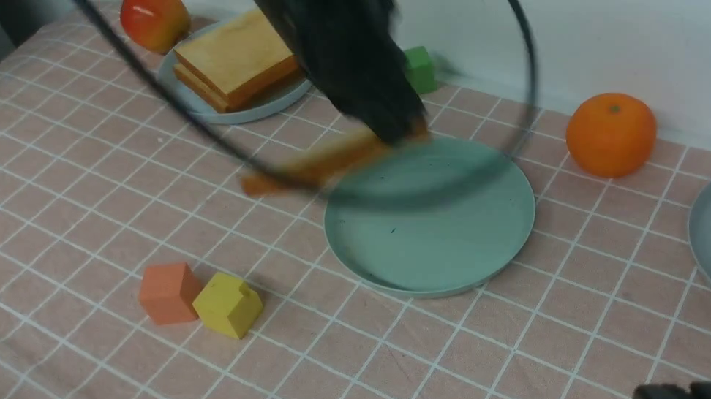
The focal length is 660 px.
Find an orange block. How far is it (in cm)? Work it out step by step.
Location: (172, 286)
Endpoints: (138, 297), (200, 290)
Size in pixels = √((200 - 138)² + (297 - 290)²) = 62 px
True size ≈ 5.0 cm
Depth = focal length × true size / size in pixels = 660 × 5.0 / 62 = 53.2 cm
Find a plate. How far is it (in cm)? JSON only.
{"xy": [422, 252], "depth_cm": 60.2}
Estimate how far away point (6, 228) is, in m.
0.658
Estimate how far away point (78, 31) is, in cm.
88.6
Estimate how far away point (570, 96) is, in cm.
71.3
